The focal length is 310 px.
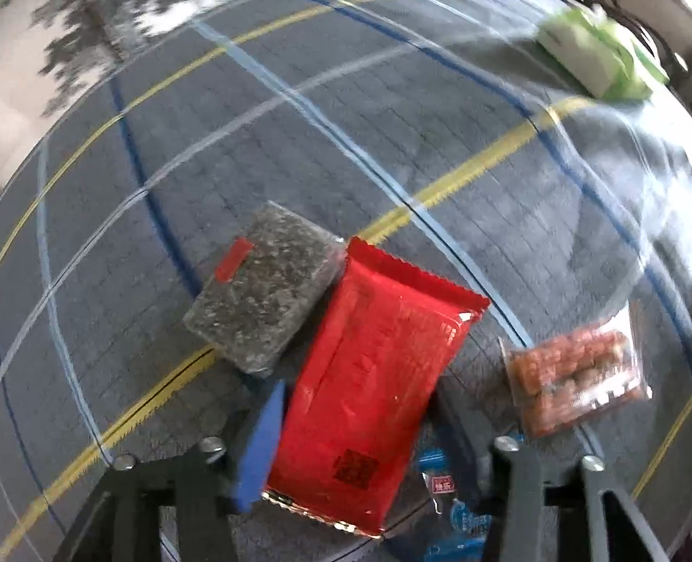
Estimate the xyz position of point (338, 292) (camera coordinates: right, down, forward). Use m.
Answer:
(-0.003, 0.004, 0.116)

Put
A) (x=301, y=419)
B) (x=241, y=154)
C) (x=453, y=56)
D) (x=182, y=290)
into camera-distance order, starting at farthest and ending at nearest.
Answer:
(x=453, y=56) > (x=241, y=154) > (x=182, y=290) > (x=301, y=419)

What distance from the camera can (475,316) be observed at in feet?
0.376

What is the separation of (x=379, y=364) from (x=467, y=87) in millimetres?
178

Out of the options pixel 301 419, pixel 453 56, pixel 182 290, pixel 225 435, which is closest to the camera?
pixel 225 435

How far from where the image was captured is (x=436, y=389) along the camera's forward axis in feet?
0.338

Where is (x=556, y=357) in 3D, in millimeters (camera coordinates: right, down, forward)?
(83, 29, 101)

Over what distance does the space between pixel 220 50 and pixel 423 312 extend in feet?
0.838

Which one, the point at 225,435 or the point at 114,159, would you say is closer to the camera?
the point at 225,435

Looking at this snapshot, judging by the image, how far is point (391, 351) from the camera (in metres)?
0.108

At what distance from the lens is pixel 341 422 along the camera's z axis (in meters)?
0.101

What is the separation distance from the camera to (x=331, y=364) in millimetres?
108

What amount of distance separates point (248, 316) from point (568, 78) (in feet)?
0.998

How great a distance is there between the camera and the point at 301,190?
5.66 inches

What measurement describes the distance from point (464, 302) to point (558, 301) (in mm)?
55

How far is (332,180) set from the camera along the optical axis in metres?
0.145

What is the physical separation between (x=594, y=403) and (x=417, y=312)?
0.289 feet

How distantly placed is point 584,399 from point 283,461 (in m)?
0.121

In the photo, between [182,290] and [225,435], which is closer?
[225,435]

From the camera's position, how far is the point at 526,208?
5.43 inches

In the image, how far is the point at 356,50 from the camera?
17.9cm

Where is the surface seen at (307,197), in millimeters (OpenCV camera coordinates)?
(-18, -39, 143)

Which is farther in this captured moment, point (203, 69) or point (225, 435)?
point (203, 69)
